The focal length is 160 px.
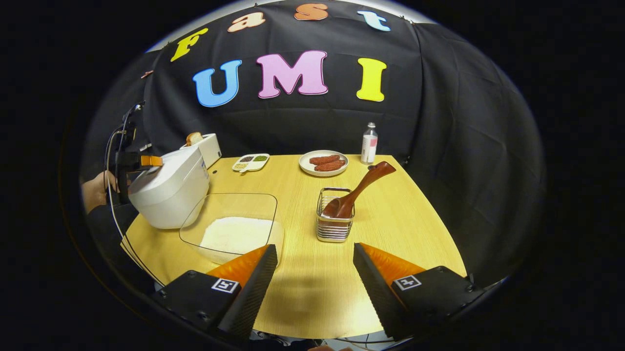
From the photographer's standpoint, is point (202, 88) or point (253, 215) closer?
point (253, 215)

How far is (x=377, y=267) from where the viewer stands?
0.090 metres

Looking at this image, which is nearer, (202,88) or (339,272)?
(339,272)

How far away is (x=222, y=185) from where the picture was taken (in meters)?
0.551

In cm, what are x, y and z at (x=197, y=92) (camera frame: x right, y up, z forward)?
(-65.3, 55.6, 55.2)

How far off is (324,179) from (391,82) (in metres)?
0.743

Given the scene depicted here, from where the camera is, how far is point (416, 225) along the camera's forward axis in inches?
13.41

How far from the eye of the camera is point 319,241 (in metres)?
0.338

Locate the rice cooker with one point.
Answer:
[168,187]

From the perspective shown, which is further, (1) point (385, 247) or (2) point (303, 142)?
(2) point (303, 142)

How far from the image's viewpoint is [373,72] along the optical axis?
23.89 inches

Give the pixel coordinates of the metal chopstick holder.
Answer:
[334, 226]

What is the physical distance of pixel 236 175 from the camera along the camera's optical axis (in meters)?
0.624

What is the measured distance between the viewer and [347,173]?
2.001 ft

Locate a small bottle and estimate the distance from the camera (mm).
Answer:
(369, 143), 610 mm

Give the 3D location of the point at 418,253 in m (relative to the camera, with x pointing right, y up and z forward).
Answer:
(0.248, -0.198, 0.264)

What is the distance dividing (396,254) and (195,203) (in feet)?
1.812

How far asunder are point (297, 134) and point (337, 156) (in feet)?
0.944

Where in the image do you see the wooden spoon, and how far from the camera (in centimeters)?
(359, 187), 30.1 centimeters

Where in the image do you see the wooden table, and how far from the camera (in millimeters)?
(302, 292), 218 millimeters

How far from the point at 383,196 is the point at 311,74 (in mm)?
723

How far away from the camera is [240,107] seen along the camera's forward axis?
703 mm
